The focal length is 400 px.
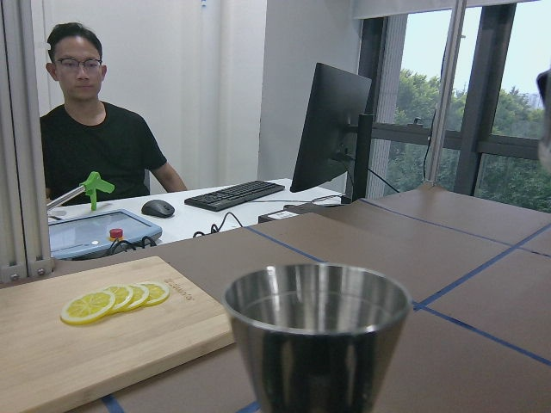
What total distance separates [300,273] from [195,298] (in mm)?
272

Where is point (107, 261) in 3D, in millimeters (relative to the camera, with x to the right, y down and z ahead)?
(-265, 82, 628)

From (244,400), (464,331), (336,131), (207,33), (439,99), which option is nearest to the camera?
(244,400)

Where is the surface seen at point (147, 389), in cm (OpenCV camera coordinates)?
(-11.9, 16.8, 37.1)

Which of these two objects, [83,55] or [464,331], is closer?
[464,331]

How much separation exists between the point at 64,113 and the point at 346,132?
1067mm

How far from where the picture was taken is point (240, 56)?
8.048ft

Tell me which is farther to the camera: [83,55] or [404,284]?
[83,55]

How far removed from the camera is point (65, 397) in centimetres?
33.5

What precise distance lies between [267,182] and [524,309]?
120.8 centimetres

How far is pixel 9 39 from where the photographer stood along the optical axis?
47.1cm

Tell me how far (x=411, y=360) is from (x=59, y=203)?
3.103 feet

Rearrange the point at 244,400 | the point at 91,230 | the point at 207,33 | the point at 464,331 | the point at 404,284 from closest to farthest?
the point at 244,400, the point at 464,331, the point at 404,284, the point at 91,230, the point at 207,33

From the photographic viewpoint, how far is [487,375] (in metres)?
0.422

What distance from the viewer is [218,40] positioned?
251.9 centimetres

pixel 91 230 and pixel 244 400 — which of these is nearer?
pixel 244 400

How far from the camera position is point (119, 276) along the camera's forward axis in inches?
21.71

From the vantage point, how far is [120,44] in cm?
242.2

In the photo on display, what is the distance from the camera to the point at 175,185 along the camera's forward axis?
69.55 inches

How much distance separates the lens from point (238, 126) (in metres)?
2.569

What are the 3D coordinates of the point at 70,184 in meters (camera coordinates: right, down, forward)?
(-0.780, -0.092, 1.517)

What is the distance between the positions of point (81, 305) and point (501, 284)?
61.8cm

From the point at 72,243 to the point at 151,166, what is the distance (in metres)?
0.863
